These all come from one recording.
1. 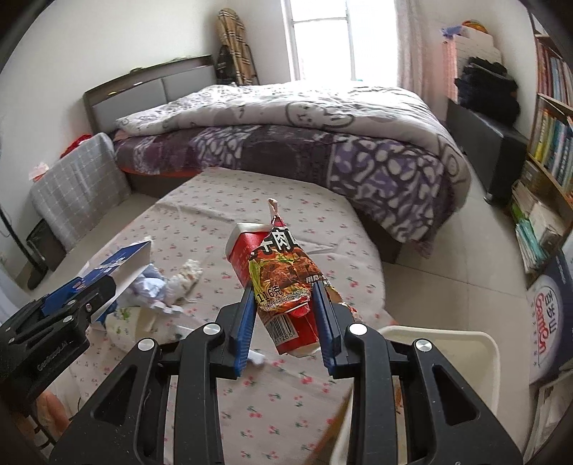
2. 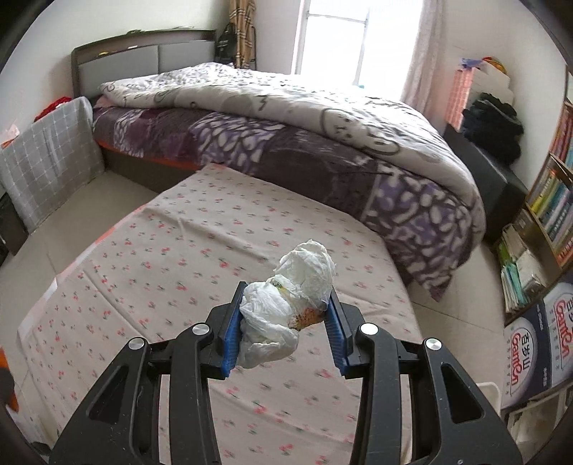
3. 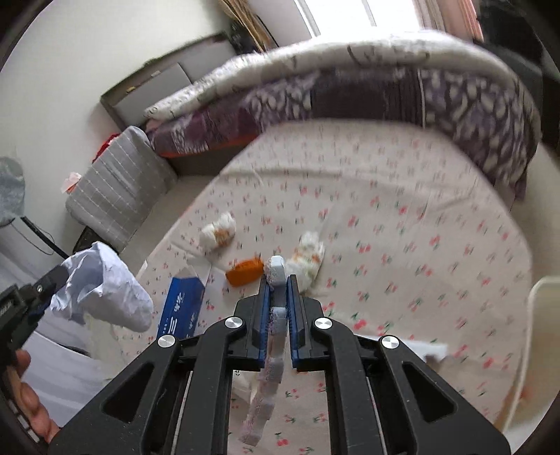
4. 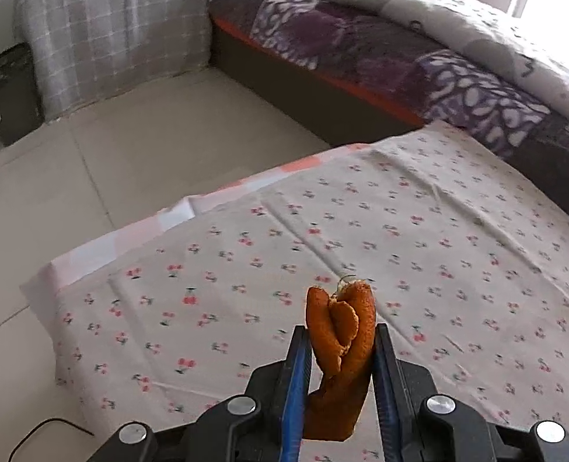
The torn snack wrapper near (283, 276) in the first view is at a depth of 11.8 cm.
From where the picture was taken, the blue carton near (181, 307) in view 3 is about 24.7 cm away.
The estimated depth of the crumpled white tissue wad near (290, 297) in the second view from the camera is 9.0 cm.
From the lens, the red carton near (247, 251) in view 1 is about 13.3 cm away.
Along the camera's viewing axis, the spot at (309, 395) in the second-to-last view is 16.3 cm out.
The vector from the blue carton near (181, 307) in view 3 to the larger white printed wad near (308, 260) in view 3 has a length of 17.3 cm.
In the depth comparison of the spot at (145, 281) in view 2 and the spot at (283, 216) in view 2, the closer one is the spot at (145, 281) in view 2.
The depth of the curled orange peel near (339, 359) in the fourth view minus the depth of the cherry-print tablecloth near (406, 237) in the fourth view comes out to -29.4 cm.
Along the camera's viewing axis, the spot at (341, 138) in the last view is 90.0 cm out.
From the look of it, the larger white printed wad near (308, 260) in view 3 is 23.2 cm from the camera.
